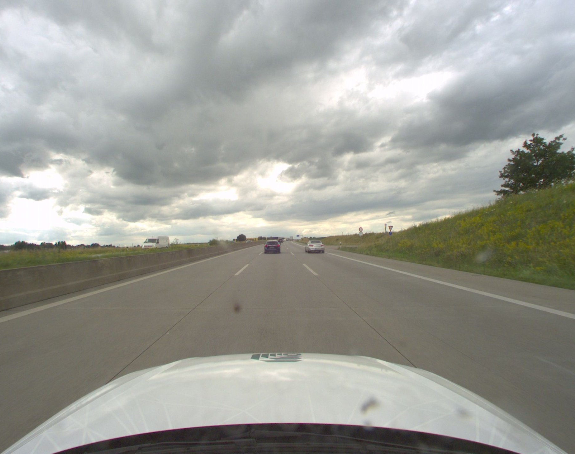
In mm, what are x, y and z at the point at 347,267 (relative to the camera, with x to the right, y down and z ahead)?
(3197, 2170, 16871)

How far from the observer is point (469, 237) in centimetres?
2268

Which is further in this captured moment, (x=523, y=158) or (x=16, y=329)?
(x=523, y=158)

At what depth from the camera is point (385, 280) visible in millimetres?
11037

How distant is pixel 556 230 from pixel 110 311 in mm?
20704

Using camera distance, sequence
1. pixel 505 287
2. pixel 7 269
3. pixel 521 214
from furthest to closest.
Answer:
pixel 521 214
pixel 505 287
pixel 7 269

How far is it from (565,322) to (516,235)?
15685 mm

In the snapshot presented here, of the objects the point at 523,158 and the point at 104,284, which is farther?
the point at 523,158

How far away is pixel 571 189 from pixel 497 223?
453cm

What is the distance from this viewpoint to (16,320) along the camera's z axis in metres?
5.74

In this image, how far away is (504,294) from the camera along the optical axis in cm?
831

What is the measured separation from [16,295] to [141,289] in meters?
3.21

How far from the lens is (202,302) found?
24.2 feet

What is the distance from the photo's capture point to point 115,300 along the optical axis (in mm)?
7696

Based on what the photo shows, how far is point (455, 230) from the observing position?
88.4 ft

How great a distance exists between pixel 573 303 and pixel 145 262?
15111mm

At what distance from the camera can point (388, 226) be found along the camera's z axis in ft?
197

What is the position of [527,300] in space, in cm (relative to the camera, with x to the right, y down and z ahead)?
(562, 173, 750)

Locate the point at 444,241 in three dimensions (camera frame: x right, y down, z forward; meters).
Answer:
(12.27, 1.19, 24.94)

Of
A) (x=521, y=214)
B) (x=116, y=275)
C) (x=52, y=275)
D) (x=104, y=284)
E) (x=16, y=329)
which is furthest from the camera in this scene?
(x=521, y=214)

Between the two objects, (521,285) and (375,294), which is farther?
(521,285)

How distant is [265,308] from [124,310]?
10.4 ft

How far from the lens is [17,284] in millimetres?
7092
